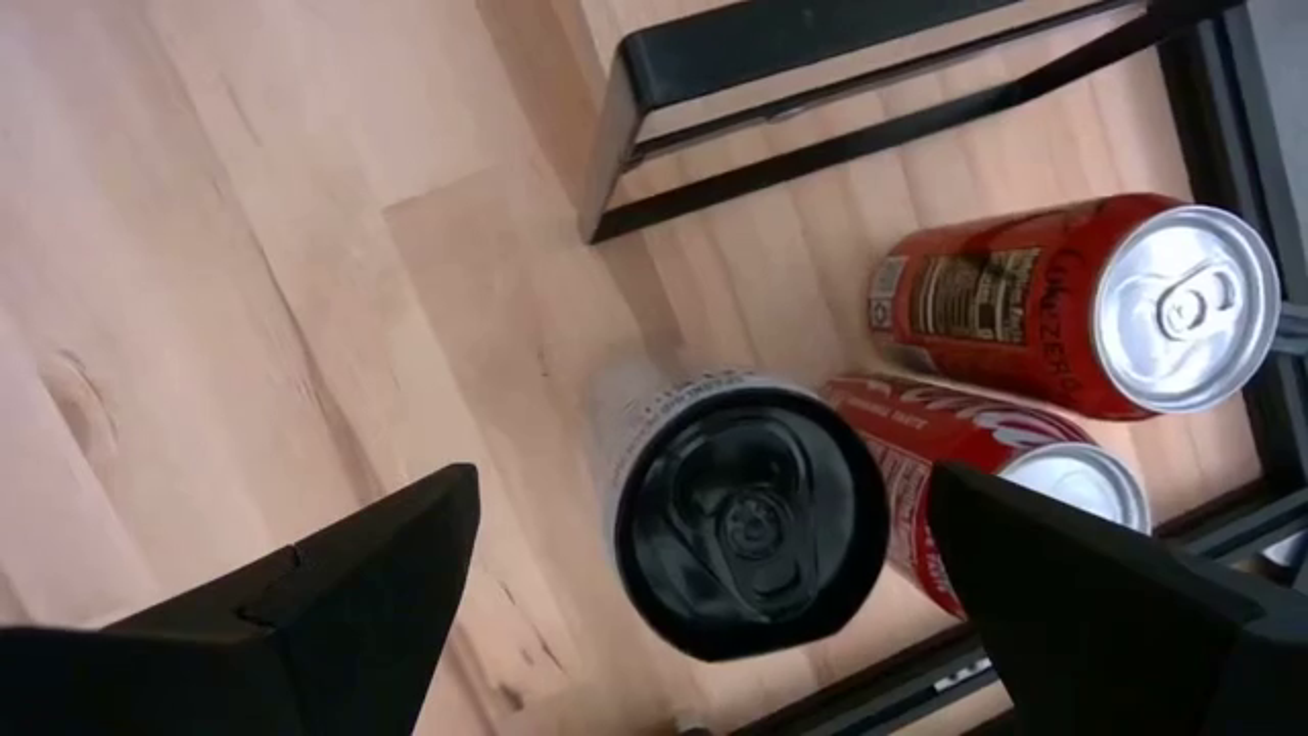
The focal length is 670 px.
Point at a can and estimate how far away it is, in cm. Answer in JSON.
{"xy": [1092, 305], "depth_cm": 17.2}
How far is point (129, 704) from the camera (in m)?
0.04
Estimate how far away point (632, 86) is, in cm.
9.3
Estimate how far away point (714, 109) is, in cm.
10.5
